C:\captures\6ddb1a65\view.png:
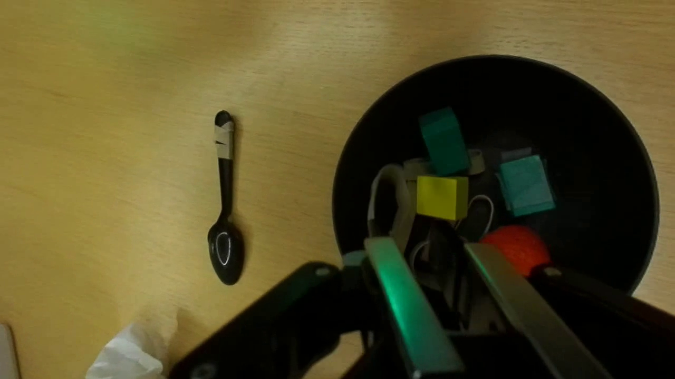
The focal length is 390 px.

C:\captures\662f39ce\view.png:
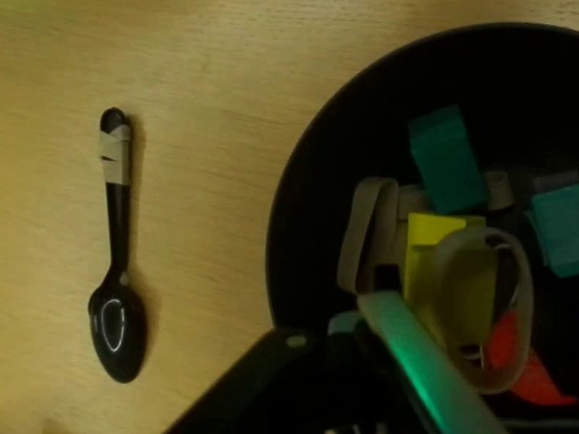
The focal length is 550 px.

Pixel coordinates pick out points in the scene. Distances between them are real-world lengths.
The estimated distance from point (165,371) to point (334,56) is 0.196m.
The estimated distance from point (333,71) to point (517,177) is 0.111m.
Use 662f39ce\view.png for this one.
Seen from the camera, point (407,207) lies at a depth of 0.247m.
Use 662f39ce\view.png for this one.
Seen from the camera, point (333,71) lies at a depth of 0.289m.
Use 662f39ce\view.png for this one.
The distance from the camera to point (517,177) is 0.240m.
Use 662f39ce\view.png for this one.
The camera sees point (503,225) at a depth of 0.239m.
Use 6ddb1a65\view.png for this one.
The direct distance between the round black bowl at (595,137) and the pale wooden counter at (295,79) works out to 0.229m.
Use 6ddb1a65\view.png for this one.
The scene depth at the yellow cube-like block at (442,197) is 0.260m.
